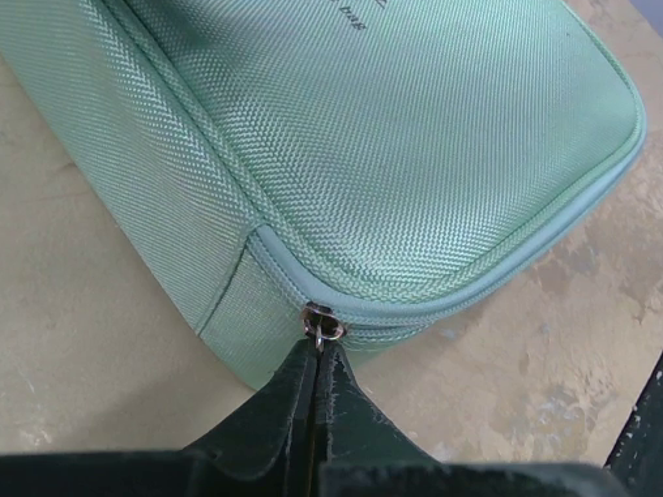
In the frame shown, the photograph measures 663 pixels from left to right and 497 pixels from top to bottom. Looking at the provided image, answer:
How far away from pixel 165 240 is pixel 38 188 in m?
0.071

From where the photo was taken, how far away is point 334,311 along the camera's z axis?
0.130 m

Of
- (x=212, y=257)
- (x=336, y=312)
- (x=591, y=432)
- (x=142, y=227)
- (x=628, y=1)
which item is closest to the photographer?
(x=336, y=312)

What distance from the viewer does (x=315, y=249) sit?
13.3 centimetres

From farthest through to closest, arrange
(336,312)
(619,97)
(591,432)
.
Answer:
1. (591,432)
2. (619,97)
3. (336,312)

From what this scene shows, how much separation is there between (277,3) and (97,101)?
0.066 meters

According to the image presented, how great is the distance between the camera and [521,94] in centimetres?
20.1

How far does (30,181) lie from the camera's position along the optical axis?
0.676 ft

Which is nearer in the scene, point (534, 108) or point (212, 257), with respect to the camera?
point (212, 257)

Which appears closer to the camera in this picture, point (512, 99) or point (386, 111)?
point (386, 111)

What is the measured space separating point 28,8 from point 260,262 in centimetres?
12.3

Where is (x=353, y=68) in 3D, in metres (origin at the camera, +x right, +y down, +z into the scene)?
(0.007, -0.059, 0.169)

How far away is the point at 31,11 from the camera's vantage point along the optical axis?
173 mm

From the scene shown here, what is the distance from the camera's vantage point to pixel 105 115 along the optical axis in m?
0.167

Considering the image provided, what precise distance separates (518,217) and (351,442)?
117 millimetres

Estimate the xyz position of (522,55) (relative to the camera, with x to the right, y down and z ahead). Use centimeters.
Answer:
(8.1, -8.2, 21.6)

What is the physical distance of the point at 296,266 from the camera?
13.1 cm

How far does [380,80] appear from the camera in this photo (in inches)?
6.74

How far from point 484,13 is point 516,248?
0.385 feet

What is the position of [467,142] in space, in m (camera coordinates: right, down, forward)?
(0.047, -0.036, 0.174)

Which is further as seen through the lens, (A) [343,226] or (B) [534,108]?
(B) [534,108]

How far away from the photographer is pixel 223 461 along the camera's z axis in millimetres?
69

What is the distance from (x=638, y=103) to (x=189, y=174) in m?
0.219
